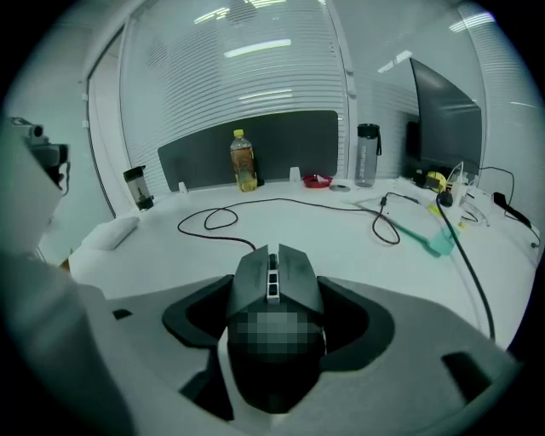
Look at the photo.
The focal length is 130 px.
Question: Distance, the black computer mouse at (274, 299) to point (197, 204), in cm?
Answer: About 41.1 centimetres, straight-line.

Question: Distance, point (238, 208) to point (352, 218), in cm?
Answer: About 26.6 centimetres, straight-line.

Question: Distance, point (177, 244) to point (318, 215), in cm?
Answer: About 28.9 centimetres, straight-line.

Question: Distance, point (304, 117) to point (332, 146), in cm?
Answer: About 14.1 centimetres, straight-line.

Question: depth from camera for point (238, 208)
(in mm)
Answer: Close to 327 millimetres.

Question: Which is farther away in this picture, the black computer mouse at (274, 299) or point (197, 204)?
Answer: Point (197, 204) is more distant.

